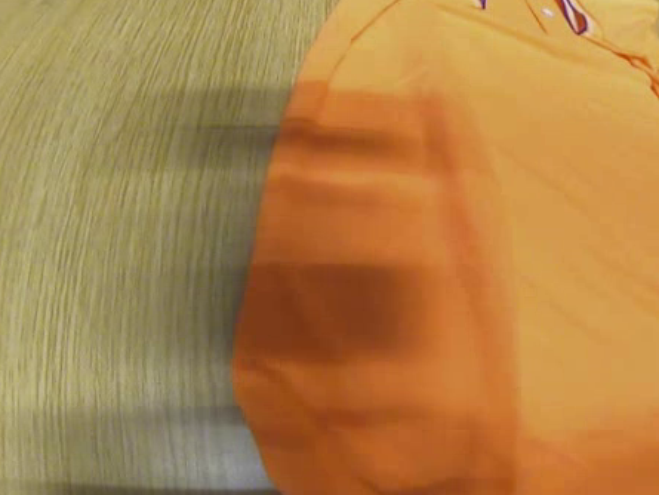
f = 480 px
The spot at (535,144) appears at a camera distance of 22.6 centimeters.
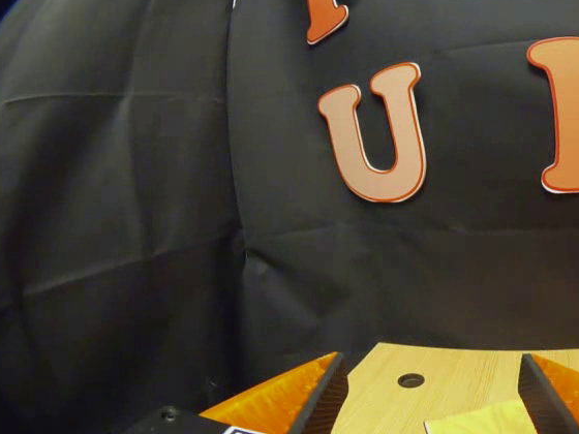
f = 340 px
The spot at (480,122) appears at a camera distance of 51.0 centimeters.
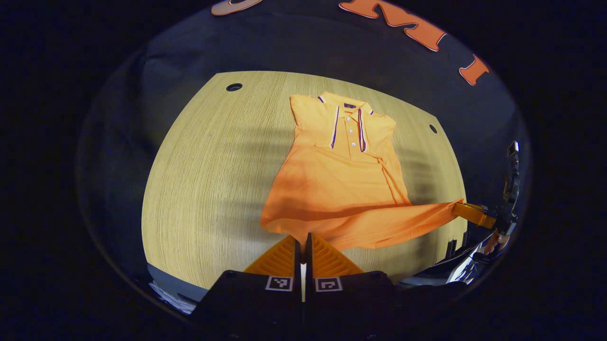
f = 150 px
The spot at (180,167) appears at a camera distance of 26.9 centimeters.
